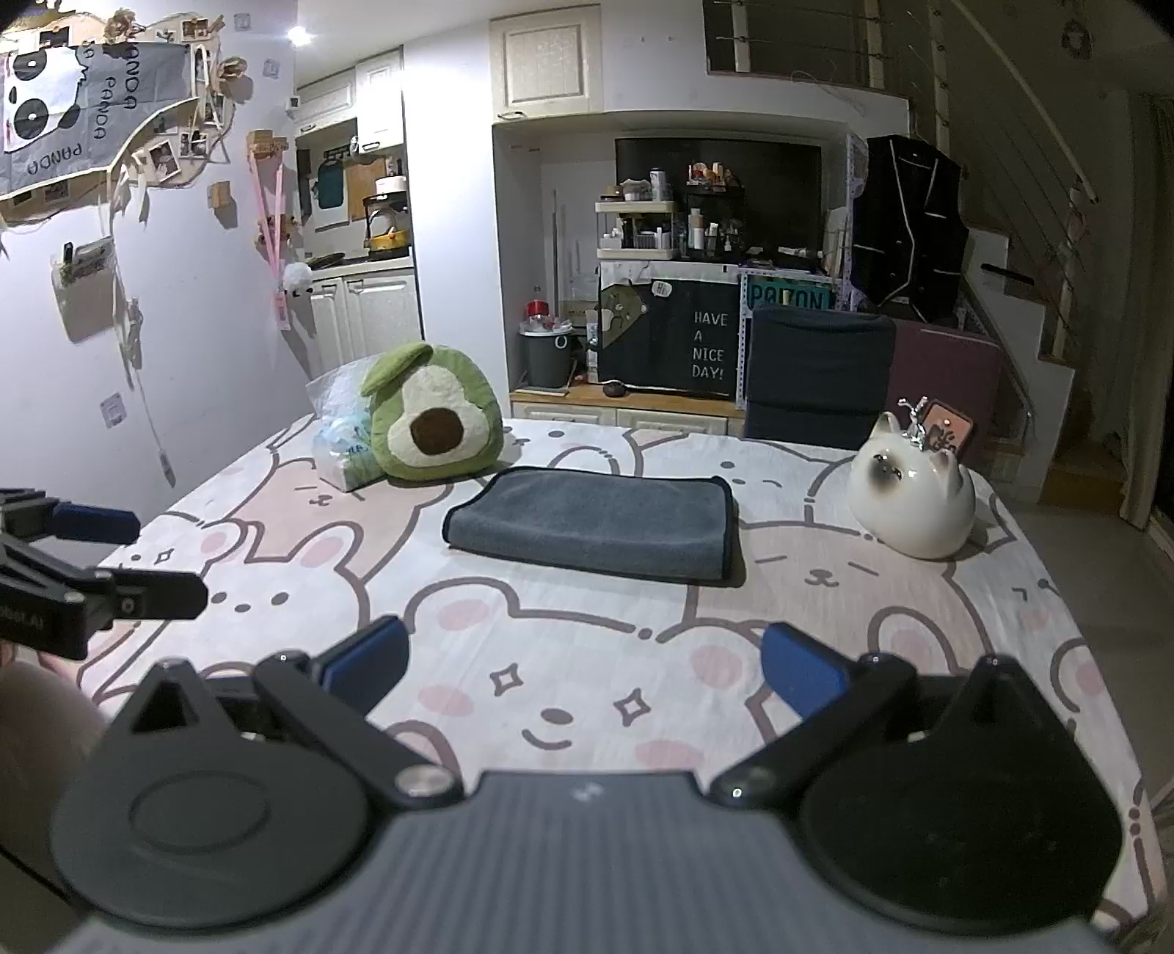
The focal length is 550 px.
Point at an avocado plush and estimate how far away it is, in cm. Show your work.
Position in the image: (434, 405)
Opposite edges: (372, 421), (494, 398)
Span in pixels = √((494 - 372)² + (421 - 398)²) = 124 px
True span ≈ 16.8 cm
Distance = focal length × true span / span in pixels = 550 × 16.8 / 124 = 74.5 cm
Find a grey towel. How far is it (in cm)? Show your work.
Position in the image: (650, 528)
Opposite edges: (446, 516), (735, 530)
Span in pixels = √((735 - 446)² + (530 - 516)²) = 289 px
True span ≈ 30.5 cm
Distance = focal length × true span / span in pixels = 550 × 30.5 / 289 = 58.0 cm
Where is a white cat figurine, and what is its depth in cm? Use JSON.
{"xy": [910, 498], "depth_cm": 50.6}
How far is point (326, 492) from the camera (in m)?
0.695
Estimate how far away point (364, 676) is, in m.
0.108
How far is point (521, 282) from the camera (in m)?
2.411
